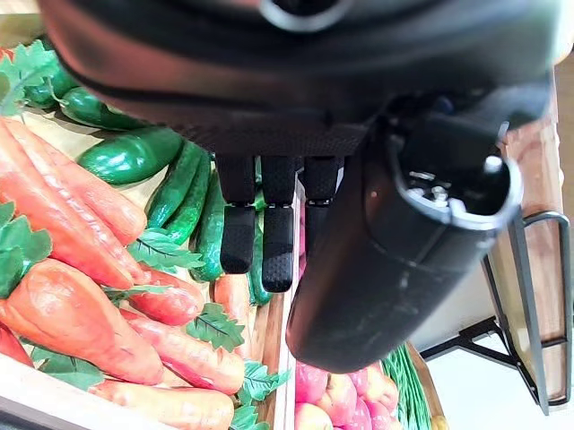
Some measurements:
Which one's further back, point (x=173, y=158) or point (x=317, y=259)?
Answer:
Point (x=173, y=158).
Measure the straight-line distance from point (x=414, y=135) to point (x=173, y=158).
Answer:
33.9 cm.
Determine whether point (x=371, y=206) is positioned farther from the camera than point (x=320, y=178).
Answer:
No.
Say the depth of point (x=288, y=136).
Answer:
6.8 cm.
